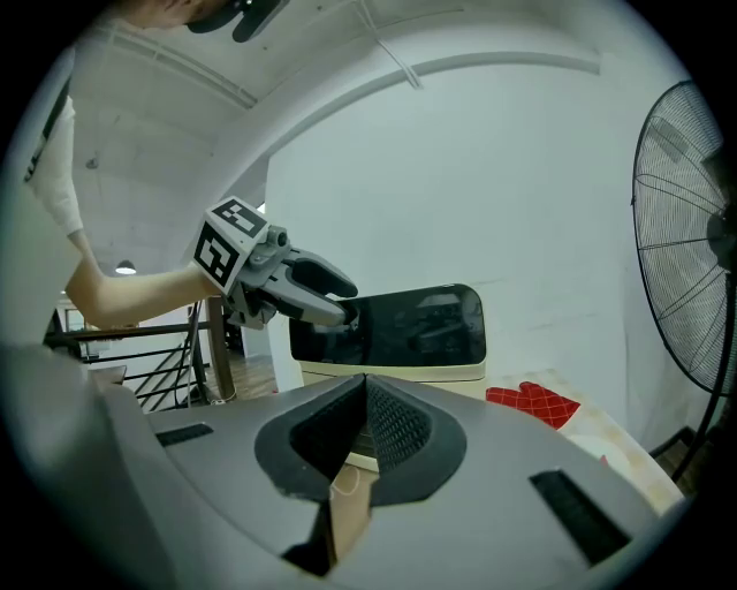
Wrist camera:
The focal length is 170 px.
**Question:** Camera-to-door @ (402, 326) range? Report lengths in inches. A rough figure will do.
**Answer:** 7 in

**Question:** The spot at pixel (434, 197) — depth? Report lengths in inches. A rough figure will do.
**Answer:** 20 in

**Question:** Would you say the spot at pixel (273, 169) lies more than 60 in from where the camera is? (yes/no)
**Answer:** no

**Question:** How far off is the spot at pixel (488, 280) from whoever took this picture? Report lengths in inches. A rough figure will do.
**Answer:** 17 in

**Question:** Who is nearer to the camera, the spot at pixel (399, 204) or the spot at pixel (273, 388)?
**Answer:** the spot at pixel (399, 204)

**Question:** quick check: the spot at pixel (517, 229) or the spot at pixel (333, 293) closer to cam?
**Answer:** the spot at pixel (333, 293)

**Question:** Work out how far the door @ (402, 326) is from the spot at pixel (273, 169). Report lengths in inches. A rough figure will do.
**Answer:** 50 in

